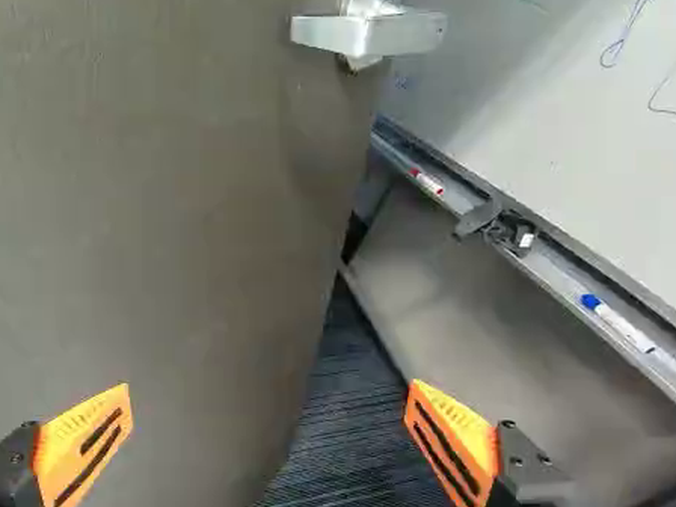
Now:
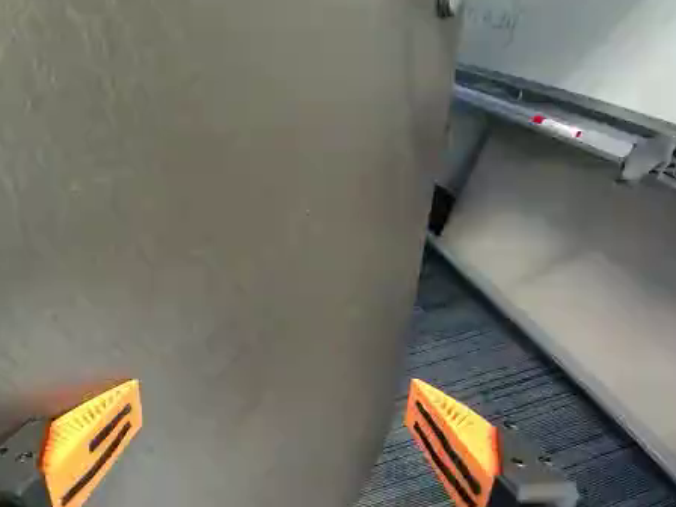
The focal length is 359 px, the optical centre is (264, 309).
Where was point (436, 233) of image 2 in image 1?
[346, 262]
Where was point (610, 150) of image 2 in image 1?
[456, 208]
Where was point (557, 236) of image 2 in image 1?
[429, 278]
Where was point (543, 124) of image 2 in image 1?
[417, 177]
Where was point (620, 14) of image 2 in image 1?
[484, 94]
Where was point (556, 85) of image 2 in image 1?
[434, 145]
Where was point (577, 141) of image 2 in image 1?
[437, 196]
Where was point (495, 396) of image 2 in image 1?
[357, 413]
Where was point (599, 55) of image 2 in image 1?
[466, 126]
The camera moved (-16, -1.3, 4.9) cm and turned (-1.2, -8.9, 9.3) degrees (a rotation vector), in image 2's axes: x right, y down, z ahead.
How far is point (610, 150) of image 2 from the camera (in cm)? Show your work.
Match in image 1: (456, 208)
Lens distortion: too large to triangulate
Estimated depth ~ 67.6 cm
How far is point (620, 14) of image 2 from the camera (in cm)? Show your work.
Match in image 1: (484, 94)
Lens distortion: too large to triangulate
Estimated depth ~ 64.2 cm
